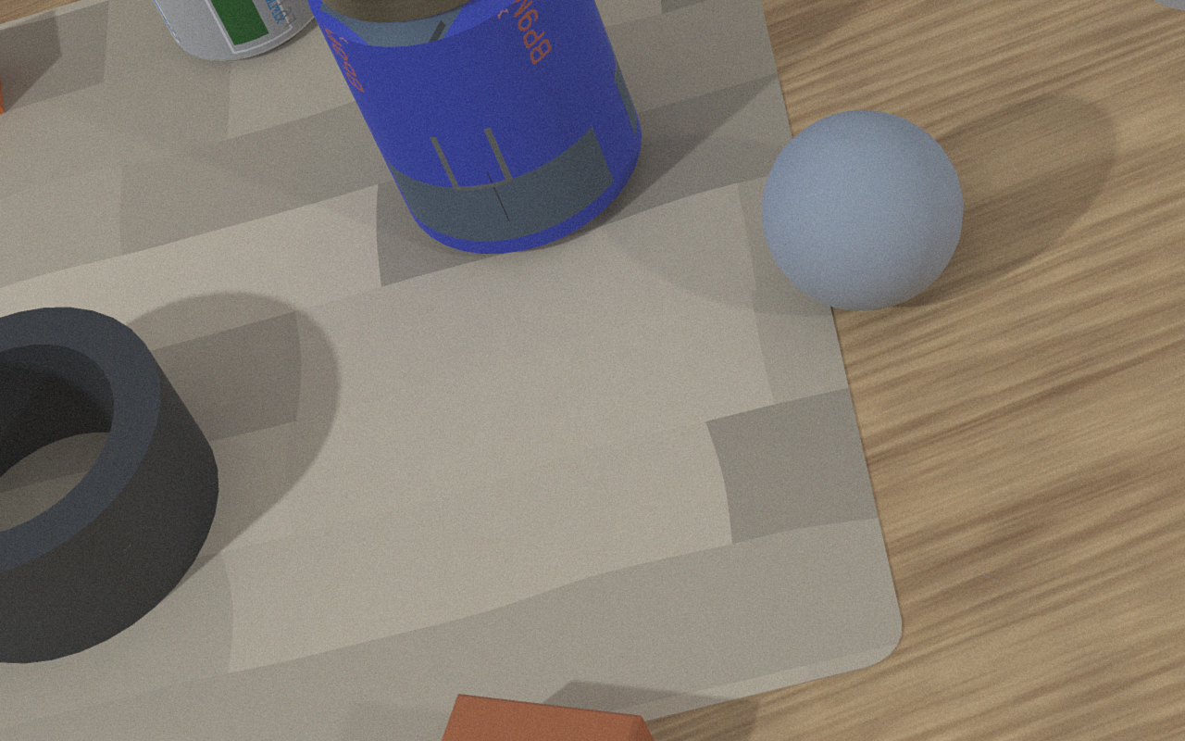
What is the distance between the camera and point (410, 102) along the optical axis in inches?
31.18

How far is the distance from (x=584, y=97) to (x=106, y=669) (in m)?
0.237

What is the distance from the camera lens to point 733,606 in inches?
29.00

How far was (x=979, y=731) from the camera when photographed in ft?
2.262

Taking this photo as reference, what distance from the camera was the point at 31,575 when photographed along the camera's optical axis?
0.763 m

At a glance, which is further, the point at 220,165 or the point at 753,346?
the point at 220,165

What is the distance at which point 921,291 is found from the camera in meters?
0.773

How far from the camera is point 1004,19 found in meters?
0.857

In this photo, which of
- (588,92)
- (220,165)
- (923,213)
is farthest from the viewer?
(220,165)

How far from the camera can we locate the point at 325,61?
94.1 centimetres

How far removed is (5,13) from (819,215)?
0.416 m

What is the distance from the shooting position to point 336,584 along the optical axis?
0.783 metres

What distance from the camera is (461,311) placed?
841 mm

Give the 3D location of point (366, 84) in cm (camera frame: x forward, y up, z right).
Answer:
(79.7, 9.1, -7.2)

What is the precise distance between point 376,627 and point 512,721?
86 mm

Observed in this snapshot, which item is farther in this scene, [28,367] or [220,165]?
[220,165]

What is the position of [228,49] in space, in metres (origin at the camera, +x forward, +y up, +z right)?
(0.945, 0.121, -0.137)

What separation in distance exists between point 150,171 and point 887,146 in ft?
1.011

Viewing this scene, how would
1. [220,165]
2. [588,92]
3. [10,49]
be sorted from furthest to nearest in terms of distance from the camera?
1. [10,49]
2. [220,165]
3. [588,92]

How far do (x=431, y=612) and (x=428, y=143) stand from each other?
15.3 cm

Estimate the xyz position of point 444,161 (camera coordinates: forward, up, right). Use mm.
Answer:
(812, 68, -48)

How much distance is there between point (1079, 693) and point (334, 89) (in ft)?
1.262
